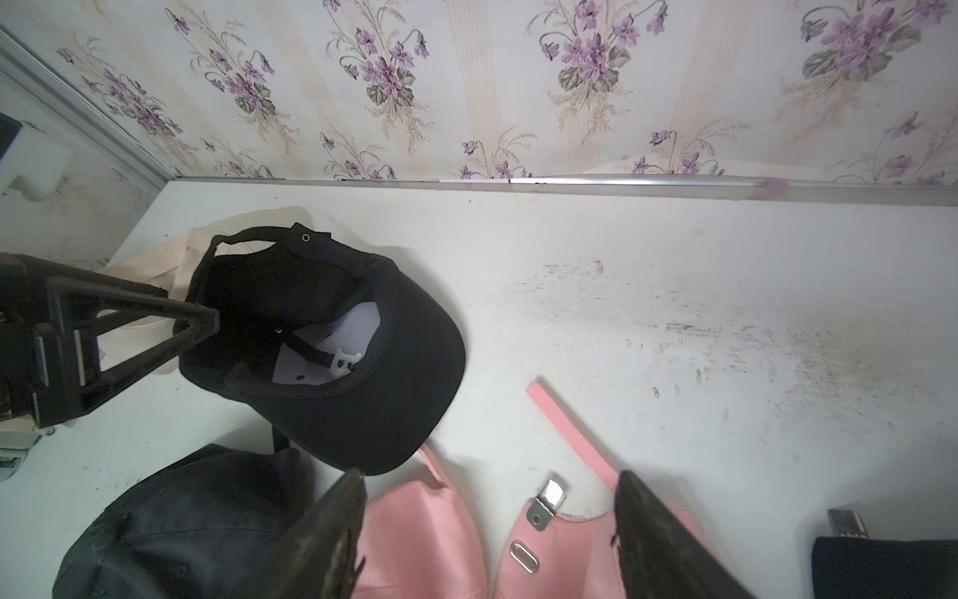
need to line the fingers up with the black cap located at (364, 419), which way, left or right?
left
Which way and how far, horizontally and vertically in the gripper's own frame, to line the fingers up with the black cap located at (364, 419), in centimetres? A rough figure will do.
11 centimetres to the left and 13 centimetres down
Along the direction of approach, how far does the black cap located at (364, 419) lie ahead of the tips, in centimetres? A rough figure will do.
about 16 centimetres
